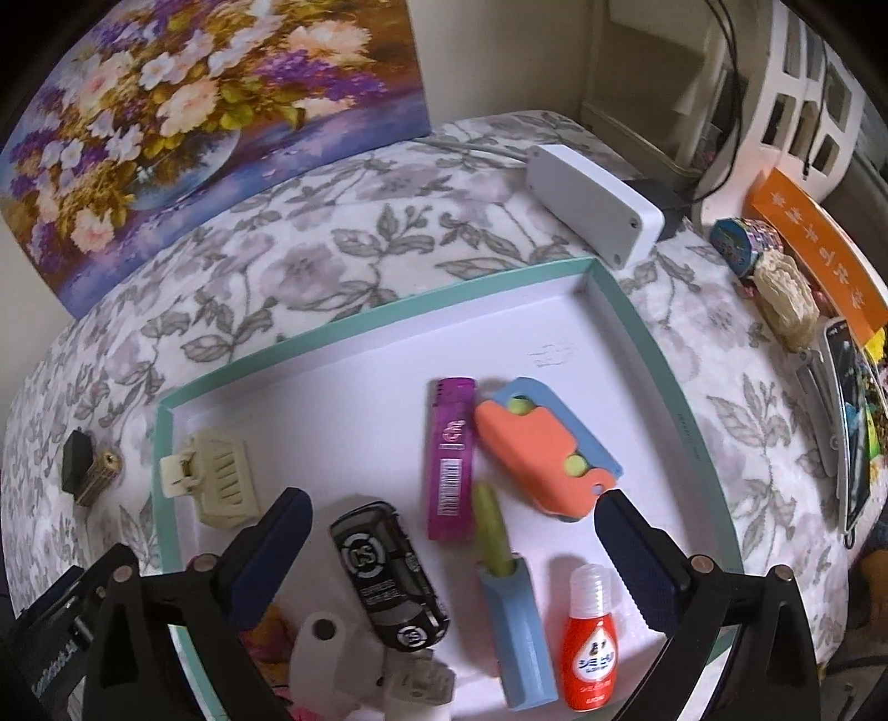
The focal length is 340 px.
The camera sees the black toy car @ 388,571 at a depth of 11.7cm.
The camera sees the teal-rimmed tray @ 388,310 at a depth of 16.8cm.
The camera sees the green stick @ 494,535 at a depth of 11.7cm.
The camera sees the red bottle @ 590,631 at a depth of 10.8cm.
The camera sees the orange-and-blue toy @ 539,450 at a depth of 14.0cm.
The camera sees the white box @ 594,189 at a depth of 18.1cm.
